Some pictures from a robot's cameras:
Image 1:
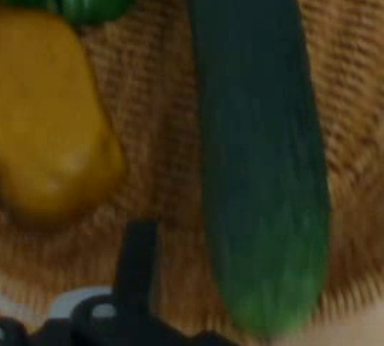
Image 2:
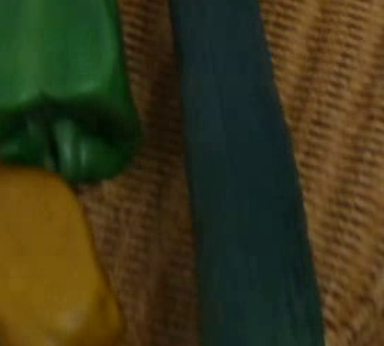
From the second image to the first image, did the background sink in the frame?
No
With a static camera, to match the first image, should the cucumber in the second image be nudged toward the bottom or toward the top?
Toward the top
